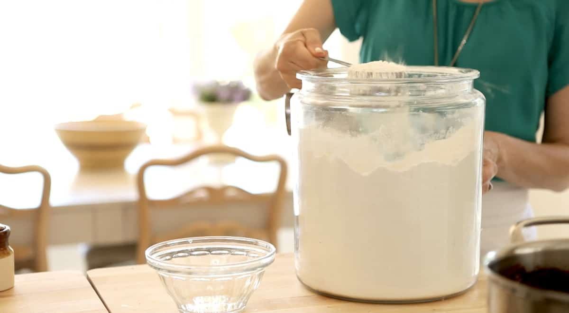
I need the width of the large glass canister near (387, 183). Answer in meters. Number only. 0.244
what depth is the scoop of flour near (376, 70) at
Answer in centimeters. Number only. 156.4
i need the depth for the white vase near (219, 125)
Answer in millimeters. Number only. 4192
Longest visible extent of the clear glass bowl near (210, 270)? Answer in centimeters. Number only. 16.1
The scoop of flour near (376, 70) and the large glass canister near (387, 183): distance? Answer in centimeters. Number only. 16.5
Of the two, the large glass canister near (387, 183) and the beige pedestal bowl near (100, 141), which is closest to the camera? large glass canister
